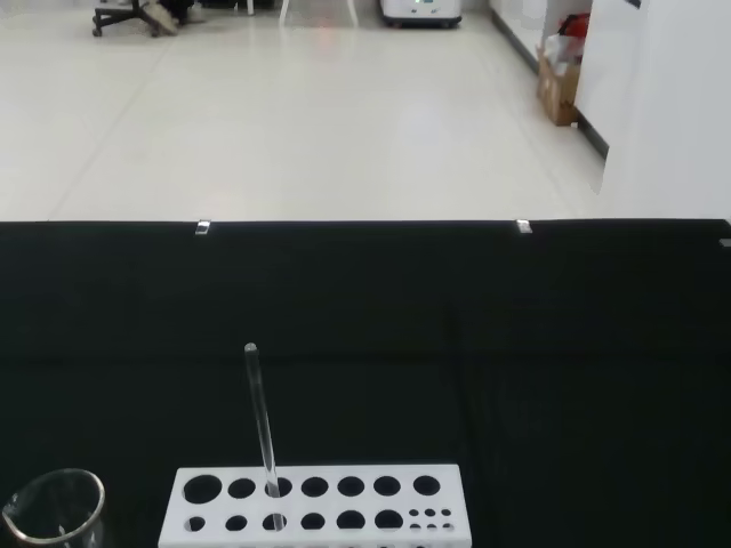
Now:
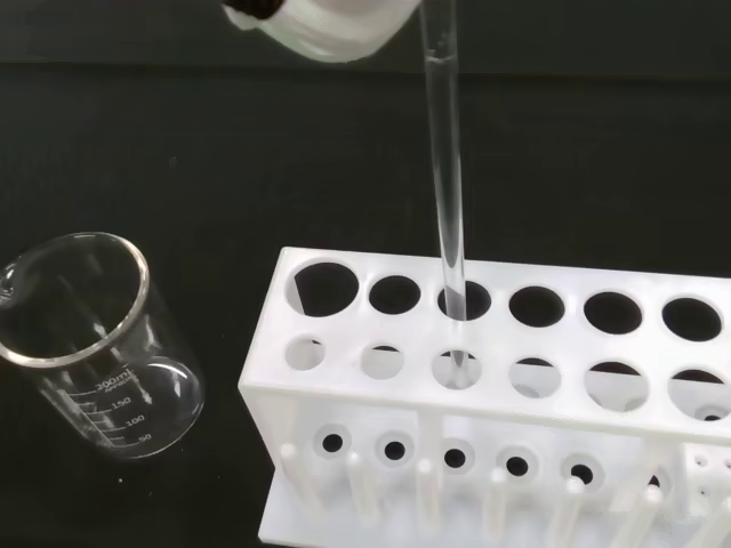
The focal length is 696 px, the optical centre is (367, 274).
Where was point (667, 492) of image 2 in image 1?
out of view
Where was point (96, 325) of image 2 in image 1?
[59, 527]
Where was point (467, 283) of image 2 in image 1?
[279, 479]
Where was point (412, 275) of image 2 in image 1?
[251, 477]
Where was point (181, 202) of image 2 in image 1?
[95, 450]
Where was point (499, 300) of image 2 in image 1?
[296, 486]
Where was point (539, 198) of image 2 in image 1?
[327, 430]
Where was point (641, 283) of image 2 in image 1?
[364, 471]
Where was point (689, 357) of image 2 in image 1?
[384, 504]
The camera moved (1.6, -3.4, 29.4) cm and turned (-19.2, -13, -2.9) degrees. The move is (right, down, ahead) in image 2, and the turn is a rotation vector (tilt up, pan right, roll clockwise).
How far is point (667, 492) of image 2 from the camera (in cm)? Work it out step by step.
Match in image 1: out of view, so can't triangulate
Estimated depth ≈ 30.9 cm
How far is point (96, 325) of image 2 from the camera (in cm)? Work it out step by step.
Match in image 1: (59, 527)
Lens distortion: small
With the camera's turn undone = (59, 527) rotated by (19.2, 13, 2.9) degrees = (241, 264)
Parallax in x = 241 - 96 = 145 px
Pixels from centre = 241 - 367 = -126 px
Depth = (focal length · move right - pixels from centre · move ahead) / parallax = (696 · 1.6 - (-126) · 29.4) / 145 = (1113.6 - (-3704.4)) / 145 = 4818 / 145 = 33.2 cm
